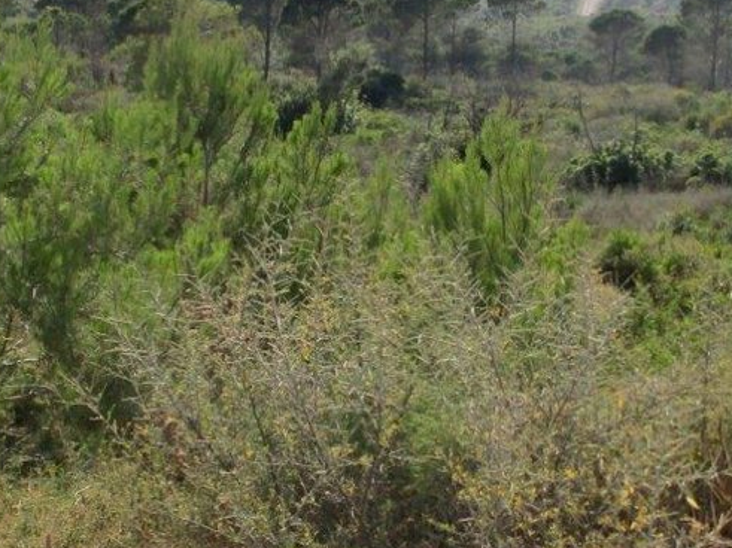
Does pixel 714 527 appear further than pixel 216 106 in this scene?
No

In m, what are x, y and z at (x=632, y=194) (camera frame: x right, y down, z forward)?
(4.58, -1.38, 19.97)

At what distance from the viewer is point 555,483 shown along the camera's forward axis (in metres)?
2.95

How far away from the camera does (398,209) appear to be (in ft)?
23.0

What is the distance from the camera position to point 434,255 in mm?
4355

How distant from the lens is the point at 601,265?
9.55 metres

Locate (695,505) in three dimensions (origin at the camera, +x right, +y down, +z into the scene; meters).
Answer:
(0.77, 0.54, 2.73)

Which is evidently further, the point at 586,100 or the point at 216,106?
the point at 586,100

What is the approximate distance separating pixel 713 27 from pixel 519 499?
1580 inches

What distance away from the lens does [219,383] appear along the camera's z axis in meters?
3.35

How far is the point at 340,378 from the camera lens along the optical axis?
3096 mm

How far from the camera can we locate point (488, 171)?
6.99 m

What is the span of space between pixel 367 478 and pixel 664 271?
6.22 metres

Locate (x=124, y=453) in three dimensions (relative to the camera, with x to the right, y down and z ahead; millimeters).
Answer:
(-803, 596, 3788)

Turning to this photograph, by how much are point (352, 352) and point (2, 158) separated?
4438mm

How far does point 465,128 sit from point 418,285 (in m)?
18.6

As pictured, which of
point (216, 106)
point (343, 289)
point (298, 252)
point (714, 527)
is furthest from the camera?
point (216, 106)

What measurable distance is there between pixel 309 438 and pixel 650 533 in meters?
0.90

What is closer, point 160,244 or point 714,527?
point 714,527

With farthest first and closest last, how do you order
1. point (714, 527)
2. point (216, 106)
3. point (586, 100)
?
point (586, 100), point (216, 106), point (714, 527)

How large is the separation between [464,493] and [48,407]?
3.15 meters

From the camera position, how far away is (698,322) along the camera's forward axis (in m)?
4.20

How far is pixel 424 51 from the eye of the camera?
36599mm
